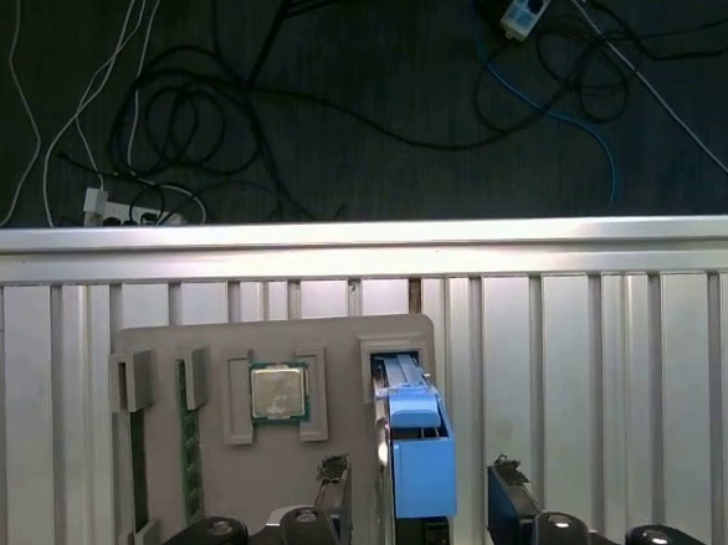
Can you tell me whether the disk @ <418, 436> or the grey holder @ <221, 343> is closer to the camera? -> The disk.
How much distance lies between the grey holder @ <221, 343> and the disk @ <418, 436>, point to point? Report lengths in mm. No need to be exact. Don't use digits. -> One hundred eighty-five millimetres.
Report the depth value at the spot at pixel <567, 122>. Report lengths in mm. No need to be exact. Don't use digits. -> One thousand one hundred fifty-three millimetres.
Estimate how far the spot at pixel <672, 1> lies from the spot at pixel <400, 128> in the physical scene. Report lengths in mm. No need to be exact. Don't use digits. -> Seven hundred nine millimetres.
How far off is the spot at pixel <567, 122> from the spot at pixel <204, 62>? Report lengths in mm. No need to be exact. Don't use digits. -> Eight hundred sixty-nine millimetres.
How far off is the spot at pixel <3, 435> from whoever took this picture? Report lengths in mm. No need to be exact. Don't use digits. -> Three hundred twenty-three millimetres.
what is distance of the spot at pixel <234, 111> to the camera
Report lengths in mm. No need to be exact. Don't use digits. -> One thousand one hundred seventy-two millimetres.
Depth reading at the spot at pixel <395, 41>? Report lengths in mm. No need to be exact. Don't use digits. -> One thousand one hundred sixty-three millimetres.
